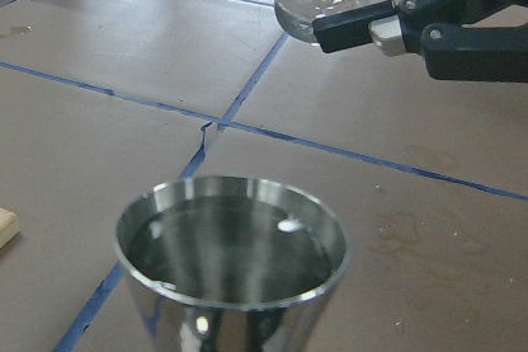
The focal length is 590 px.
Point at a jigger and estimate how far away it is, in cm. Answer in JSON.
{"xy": [232, 259], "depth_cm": 14.0}
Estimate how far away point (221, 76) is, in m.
0.717
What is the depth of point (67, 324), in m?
0.378
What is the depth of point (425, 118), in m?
0.655
